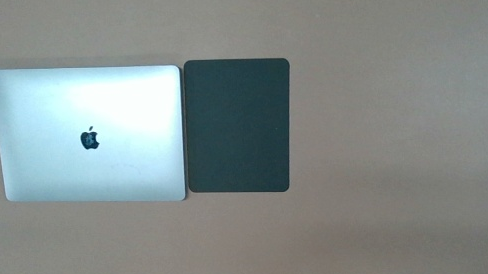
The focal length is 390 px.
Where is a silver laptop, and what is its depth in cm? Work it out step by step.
Pixel: (88, 134)
Opposite edges: (86, 68), (90, 200)
Size in the image = sqrt((90 - 86)**2 + (200 - 68)**2) = 132 px
Physical size ~ 21.0 cm
Distance = focal length * physical size / size in the image = 390 * 21.0 / 132 = 62.0 cm
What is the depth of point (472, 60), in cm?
58.6
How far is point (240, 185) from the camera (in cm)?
63.1
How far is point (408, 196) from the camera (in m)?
0.627
